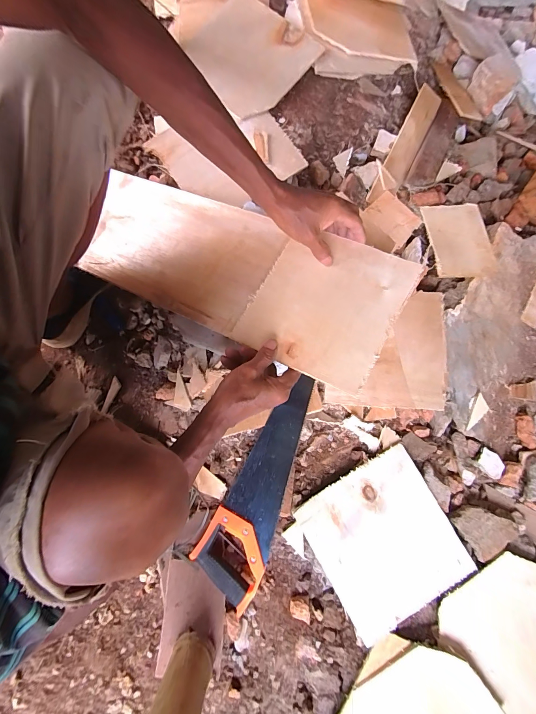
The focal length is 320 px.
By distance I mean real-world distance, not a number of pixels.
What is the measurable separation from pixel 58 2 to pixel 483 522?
0.80 meters

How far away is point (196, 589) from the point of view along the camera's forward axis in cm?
51.9

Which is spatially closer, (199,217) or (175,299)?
(175,299)

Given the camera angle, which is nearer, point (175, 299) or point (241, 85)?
point (175, 299)

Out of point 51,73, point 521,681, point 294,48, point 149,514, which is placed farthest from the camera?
point 294,48

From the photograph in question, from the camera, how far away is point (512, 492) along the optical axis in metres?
0.54

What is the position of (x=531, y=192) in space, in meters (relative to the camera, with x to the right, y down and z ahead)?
(0.546, -0.341, 0.655)

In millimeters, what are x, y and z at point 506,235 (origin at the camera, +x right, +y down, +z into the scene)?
(461, -236, 612)

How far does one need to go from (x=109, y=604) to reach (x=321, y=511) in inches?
15.44

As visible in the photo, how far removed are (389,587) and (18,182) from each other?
28.22 inches

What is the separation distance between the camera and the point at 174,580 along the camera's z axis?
526 millimetres

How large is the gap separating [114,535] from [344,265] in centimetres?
41.0

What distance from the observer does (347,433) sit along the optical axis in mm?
550

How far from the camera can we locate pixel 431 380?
51.6 centimetres

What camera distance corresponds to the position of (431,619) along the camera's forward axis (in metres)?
0.50

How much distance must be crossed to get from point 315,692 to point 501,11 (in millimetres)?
1595

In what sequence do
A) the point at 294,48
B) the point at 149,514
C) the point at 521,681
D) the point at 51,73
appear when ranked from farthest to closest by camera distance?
1. the point at 294,48
2. the point at 521,681
3. the point at 51,73
4. the point at 149,514

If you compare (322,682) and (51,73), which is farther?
(322,682)

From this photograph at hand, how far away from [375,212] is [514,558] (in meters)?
0.65

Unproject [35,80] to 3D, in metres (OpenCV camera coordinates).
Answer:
(-0.210, -0.250, 0.286)

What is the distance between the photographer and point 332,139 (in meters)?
0.65

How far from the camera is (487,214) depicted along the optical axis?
0.66 m

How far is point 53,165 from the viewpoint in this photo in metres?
0.33
